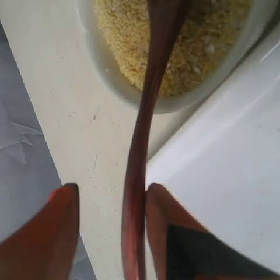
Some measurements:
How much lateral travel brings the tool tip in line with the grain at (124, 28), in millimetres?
right 6

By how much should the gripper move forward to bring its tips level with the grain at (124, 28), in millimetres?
72

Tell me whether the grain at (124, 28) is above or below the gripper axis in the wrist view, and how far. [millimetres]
up 67

